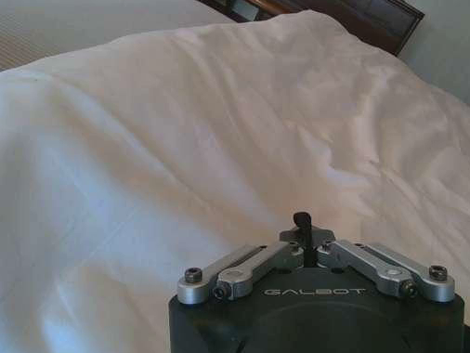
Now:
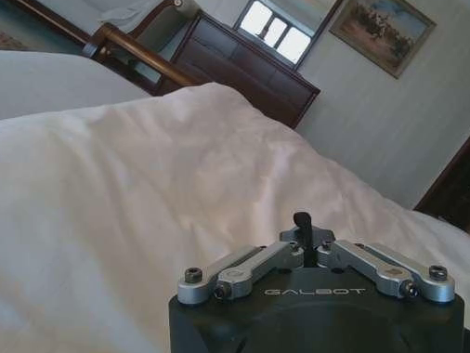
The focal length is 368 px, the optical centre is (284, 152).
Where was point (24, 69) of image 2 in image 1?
[140, 11]
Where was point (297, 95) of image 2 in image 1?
[398, 21]
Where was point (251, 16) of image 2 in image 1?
out of view
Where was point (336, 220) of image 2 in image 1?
[440, 140]
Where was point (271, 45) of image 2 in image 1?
out of view
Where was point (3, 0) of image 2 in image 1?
out of view
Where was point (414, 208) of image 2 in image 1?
out of view
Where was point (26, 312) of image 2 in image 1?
[170, 166]
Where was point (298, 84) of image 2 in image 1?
[399, 9]
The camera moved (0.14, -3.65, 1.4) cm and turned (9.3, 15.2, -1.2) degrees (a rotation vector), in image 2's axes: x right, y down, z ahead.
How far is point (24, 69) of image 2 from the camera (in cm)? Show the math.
Match in image 1: (140, 11)
Lens distortion: small
With the camera's turn undone = (140, 11) rotated by (-9.3, -15.2, 1.2) degrees = (26, 56)
Parallax in y = 56 - 69 = -13 px
Pixels from centre = 56 - 152 = -96 px
Depth = (focal length × move down - pixels from centre × move ahead) / parallax = (368 × (-3.65) - (-96) × 1.4) / (-13) = (-1343.2 - (-134.4)) / (-13) = -1208.8 / (-13) = 93.0 cm
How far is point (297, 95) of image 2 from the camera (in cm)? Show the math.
Match in image 1: (398, 21)
Lens distortion: small
With the camera's turn undone = (398, 21) rotated by (-9.3, -15.2, 1.2) degrees = (296, 91)
Parallax in y = 91 - 95 = -4 px, too small to triangulate
Depth by eye ≈ 295.3 cm
